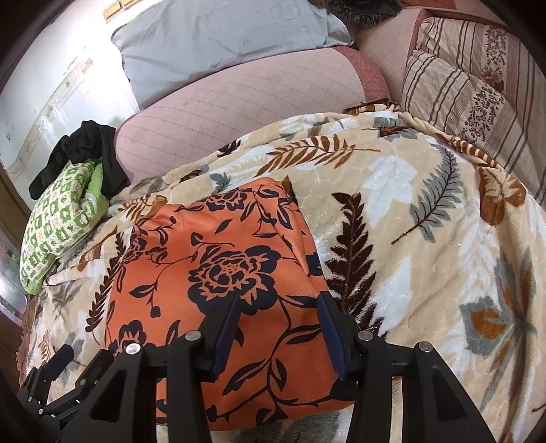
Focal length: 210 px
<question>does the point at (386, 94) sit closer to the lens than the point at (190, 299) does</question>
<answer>no</answer>
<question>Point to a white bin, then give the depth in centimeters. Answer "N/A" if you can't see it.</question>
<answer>N/A</answer>
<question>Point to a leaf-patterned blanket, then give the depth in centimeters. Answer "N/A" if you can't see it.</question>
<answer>(409, 238), 19.0 centimeters</answer>
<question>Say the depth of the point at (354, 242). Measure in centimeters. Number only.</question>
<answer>20.9</answer>
